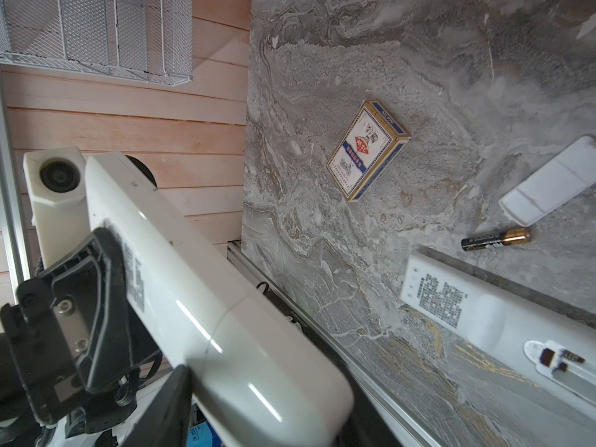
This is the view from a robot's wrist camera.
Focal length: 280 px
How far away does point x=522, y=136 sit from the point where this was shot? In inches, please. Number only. 9.1
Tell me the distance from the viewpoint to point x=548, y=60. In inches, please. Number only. 8.5
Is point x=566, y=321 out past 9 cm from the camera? Yep
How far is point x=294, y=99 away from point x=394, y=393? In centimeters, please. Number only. 39.4
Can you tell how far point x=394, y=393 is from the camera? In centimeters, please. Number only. 34.0
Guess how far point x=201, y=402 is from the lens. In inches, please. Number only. 3.6
